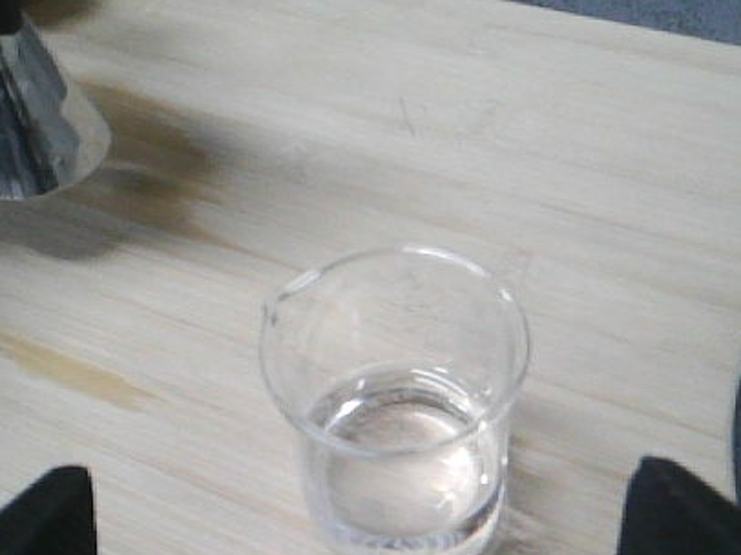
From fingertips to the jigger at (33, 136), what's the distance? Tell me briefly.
Around 16.7 cm to the jigger at (33, 136).
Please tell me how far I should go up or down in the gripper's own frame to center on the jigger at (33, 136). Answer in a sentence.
It's 2.3 cm up.
